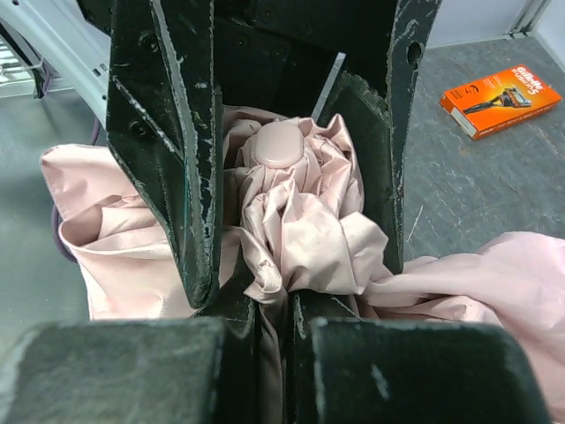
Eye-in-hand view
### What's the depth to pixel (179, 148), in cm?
It's roughly 10.0 cm from the lens.

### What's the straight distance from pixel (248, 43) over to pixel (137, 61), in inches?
Approximately 1.7 in.

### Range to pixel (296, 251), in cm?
I'd estimate 8.7 cm.

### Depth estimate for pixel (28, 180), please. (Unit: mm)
568 mm.

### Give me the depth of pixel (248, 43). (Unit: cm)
I'd say 13.0 cm.

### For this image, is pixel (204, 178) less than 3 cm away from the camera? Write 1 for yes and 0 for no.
0

